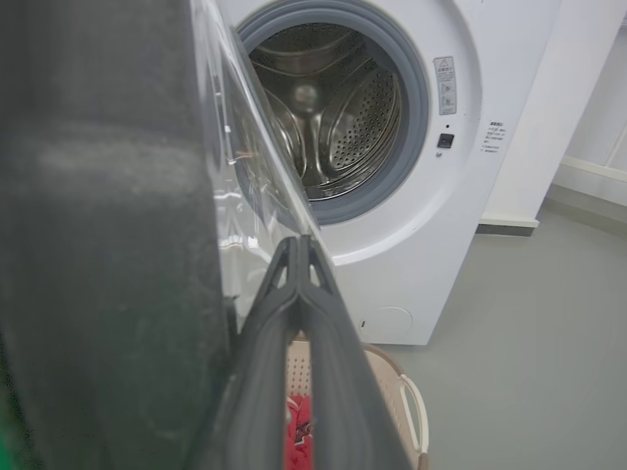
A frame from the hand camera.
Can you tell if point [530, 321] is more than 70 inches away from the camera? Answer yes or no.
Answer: No.
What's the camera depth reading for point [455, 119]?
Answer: It's roughly 19.5 inches from the lens.
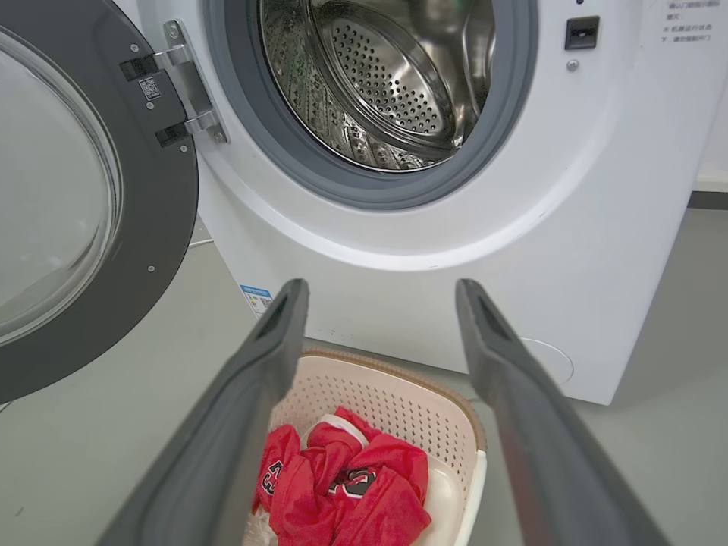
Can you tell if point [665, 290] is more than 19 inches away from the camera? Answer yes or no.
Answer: Yes.
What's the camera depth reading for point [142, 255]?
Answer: It's roughly 18.2 inches from the lens.
